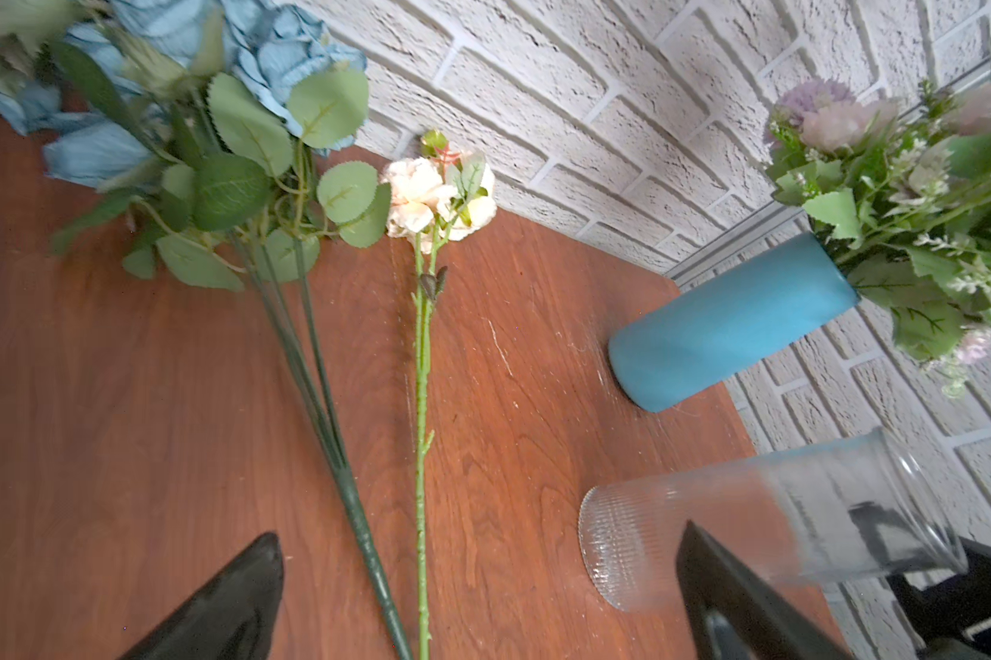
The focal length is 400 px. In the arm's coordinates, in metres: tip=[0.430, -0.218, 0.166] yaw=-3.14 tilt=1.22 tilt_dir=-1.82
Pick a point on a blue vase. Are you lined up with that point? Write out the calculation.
Blue vase: pixel (729, 323)
Spot straight below the gripper: (294, 611)
Offset right in the image ≈ 0.301 m
Offset up in the image ≈ 0.214 m
Image right, in the arm's axes = (cos(yaw), sin(yaw)) = (cos(-3.14), sin(-3.14)) = (-1.000, -0.002)
Image up, in the arm's axes = (-sin(yaw), cos(yaw)) = (0.002, -1.000)
Move = offset right × image right + offset up × image up = 0.301 × (-1.000, -0.002) + 0.214 × (0.002, -1.000) = (-0.301, -0.215) m
Goal = tip + move = (0.430, -0.218) + (-0.301, -0.215) = (0.129, -0.433) m
Distance to move = √((-0.301)² + (-0.215)²) = 0.370 m
Lined up (within 0.02 m)? 0.370 ≥ 0.02, so no
